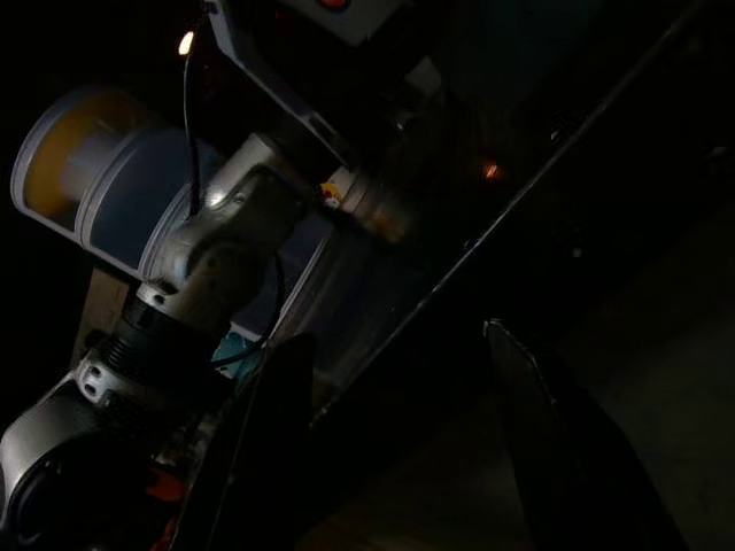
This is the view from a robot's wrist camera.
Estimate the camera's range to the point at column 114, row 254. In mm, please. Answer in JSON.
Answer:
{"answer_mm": 628}
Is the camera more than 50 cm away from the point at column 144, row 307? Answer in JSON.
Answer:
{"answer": false}
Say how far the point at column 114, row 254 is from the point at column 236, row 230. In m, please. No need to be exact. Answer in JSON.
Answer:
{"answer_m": 0.44}
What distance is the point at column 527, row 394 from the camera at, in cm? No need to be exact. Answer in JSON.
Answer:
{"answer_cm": 9}
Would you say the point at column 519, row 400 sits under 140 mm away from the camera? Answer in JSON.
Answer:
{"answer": true}
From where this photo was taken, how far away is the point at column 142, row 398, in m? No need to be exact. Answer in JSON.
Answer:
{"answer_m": 0.26}
